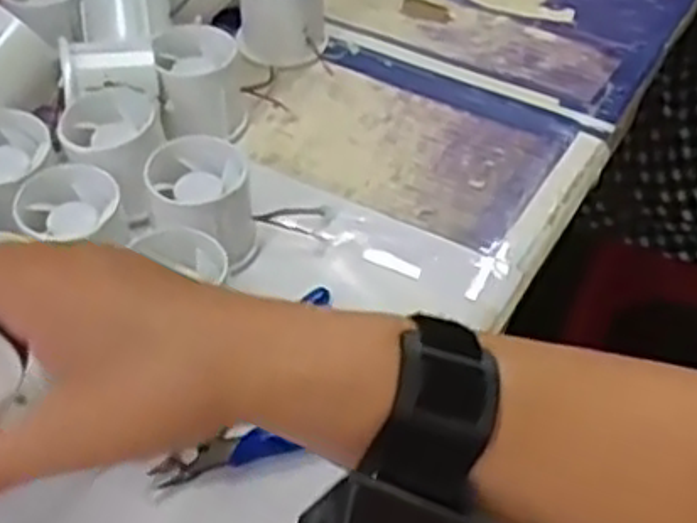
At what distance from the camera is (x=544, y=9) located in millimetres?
679

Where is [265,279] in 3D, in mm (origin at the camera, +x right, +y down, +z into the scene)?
(-44, 9, 517)

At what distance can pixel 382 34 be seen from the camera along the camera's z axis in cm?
65.3

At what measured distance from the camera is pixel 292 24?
605mm

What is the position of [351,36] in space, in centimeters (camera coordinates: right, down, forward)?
(0.2, -14.9, 65.0)

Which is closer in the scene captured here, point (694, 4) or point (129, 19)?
point (129, 19)

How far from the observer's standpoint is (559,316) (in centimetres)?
97.2

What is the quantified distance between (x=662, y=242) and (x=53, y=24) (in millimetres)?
584

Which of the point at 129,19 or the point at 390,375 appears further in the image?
the point at 129,19

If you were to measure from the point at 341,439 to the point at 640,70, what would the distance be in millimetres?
415

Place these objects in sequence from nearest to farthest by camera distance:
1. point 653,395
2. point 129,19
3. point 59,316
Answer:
point 59,316 < point 653,395 < point 129,19

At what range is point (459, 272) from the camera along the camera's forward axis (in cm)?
50.1

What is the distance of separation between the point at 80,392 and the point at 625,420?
0.190 metres

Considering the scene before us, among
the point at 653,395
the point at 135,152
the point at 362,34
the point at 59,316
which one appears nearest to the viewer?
the point at 59,316

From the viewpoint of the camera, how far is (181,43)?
0.562 m

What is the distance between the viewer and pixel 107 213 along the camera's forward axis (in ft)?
1.551

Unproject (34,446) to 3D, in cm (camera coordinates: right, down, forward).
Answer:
(-9.7, 5.7, 29.9)

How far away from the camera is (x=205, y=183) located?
1.633ft

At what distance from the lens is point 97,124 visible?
0.515 m

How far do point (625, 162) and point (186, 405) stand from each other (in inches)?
26.32

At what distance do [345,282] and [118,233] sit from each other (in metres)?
0.118

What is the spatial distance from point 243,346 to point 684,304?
0.737m

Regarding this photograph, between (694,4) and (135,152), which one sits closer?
(135,152)
